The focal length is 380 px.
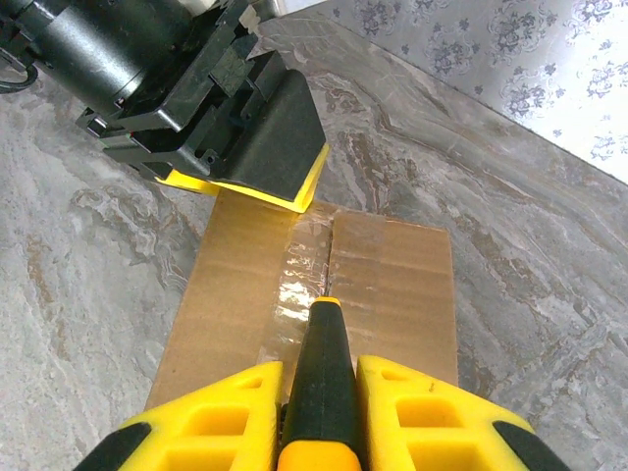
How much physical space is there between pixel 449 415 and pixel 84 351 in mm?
321

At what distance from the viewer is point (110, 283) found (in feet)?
1.100

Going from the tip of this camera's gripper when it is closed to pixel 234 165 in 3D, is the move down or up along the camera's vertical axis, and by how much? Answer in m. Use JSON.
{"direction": "up", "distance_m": 0.063}

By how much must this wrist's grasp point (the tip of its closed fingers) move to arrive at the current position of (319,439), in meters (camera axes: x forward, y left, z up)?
(-0.030, 0.000, 0.002)

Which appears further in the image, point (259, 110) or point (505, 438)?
point (259, 110)

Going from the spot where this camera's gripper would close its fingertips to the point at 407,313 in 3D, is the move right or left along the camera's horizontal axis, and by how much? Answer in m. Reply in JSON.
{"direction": "right", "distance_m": 0.043}

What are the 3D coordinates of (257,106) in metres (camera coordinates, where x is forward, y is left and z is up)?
(0.159, 0.024, 0.054)

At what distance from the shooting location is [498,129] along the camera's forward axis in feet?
1.660

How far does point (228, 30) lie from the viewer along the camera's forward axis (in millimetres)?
133

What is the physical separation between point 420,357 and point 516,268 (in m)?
0.287

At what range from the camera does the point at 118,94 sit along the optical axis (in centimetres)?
14.3

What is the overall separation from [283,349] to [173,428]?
10.3cm

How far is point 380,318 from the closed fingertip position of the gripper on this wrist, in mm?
89

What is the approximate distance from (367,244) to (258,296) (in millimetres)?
62

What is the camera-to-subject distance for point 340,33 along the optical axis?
554 millimetres

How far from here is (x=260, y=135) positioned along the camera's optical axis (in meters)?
0.155

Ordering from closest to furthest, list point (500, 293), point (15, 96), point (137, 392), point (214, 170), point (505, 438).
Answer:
point (505, 438) → point (214, 170) → point (137, 392) → point (500, 293) → point (15, 96)

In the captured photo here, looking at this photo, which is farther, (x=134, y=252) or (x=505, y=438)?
(x=134, y=252)

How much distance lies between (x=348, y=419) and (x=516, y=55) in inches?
20.69

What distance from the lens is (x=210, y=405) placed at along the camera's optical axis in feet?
0.233

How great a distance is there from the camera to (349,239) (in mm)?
195

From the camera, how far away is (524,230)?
0.432m

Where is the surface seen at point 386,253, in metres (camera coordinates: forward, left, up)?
(0.197, -0.036, -0.009)

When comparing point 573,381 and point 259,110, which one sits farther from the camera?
point 573,381

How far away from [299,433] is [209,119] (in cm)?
11.4

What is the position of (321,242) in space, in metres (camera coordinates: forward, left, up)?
(0.190, -0.003, -0.003)

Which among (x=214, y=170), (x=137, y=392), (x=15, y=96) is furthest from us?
(x=15, y=96)
